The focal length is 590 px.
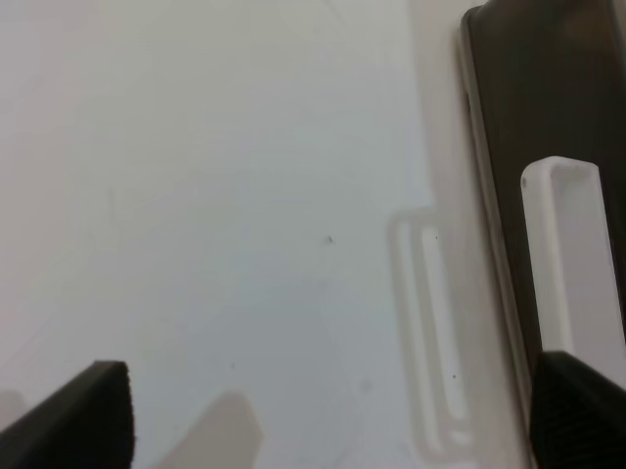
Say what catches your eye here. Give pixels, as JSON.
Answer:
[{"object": "handle", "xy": [573, 254]}]

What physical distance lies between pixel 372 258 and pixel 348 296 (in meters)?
0.023

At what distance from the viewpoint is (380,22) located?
315mm

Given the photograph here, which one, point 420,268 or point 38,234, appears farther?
point 420,268

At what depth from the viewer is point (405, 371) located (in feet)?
0.907

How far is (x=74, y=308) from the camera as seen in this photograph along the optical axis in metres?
0.217

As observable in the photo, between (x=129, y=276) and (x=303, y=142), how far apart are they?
0.329 ft

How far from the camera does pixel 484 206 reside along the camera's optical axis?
0.321 meters

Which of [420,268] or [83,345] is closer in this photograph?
[83,345]

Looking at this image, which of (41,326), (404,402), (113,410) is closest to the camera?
(113,410)

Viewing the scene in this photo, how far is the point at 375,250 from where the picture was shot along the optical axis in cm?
28.2

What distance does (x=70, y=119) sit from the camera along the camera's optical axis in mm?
230

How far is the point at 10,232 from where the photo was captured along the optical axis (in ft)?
0.697

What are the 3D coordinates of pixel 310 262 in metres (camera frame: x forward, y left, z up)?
(0.265, 0.002, -0.012)

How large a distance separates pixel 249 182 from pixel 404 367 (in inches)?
4.38

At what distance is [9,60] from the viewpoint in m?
0.224

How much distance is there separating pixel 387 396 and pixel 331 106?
139mm

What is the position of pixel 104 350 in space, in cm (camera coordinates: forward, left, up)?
(21.8, 7.7, -4.2)
